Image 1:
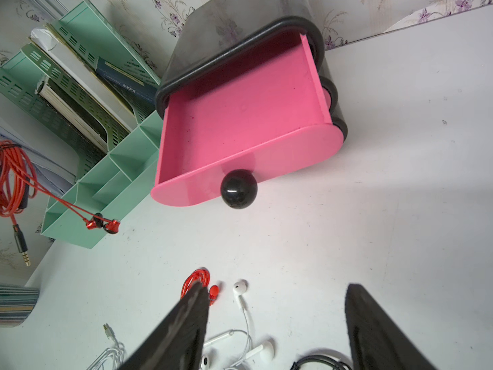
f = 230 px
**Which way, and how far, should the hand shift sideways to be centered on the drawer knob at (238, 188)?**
2.8 cm left

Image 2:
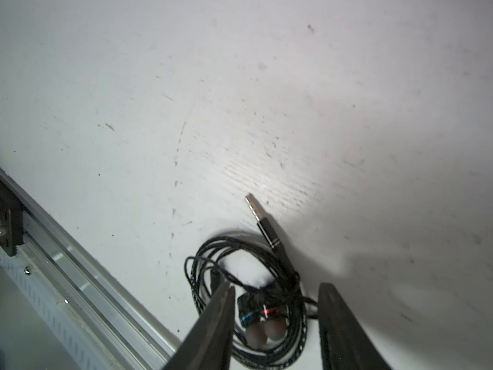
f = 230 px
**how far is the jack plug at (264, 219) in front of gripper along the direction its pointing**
3.0 cm

